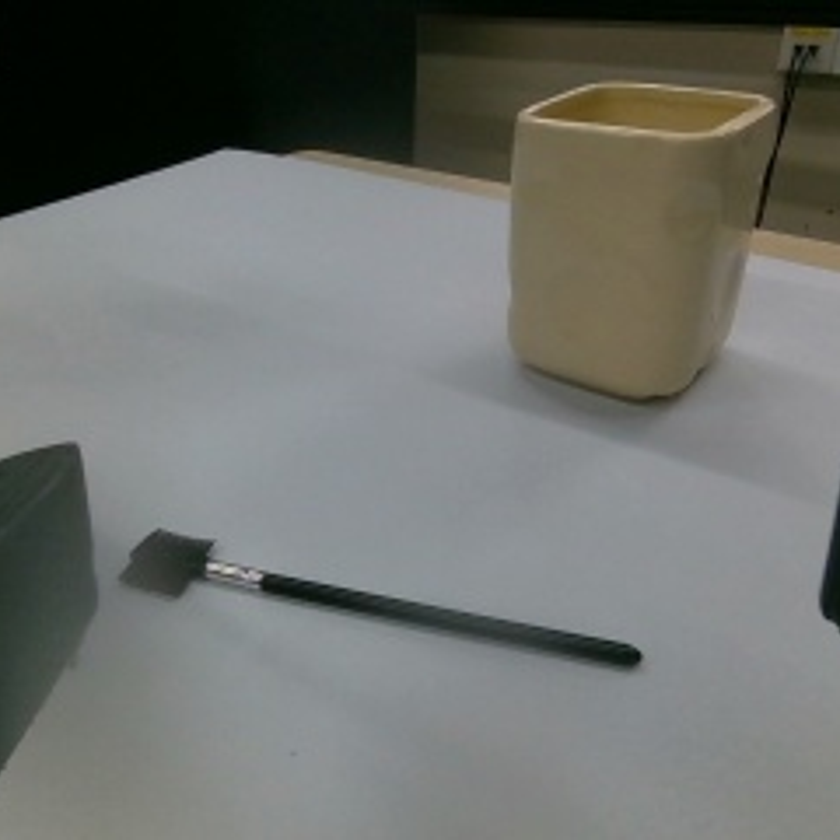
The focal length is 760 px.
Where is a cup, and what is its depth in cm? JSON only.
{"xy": [638, 155], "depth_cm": 26.4}
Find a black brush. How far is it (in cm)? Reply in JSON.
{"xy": [169, 558], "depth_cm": 25.6}
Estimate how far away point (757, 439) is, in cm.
29.6
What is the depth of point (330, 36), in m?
1.296
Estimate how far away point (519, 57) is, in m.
1.599
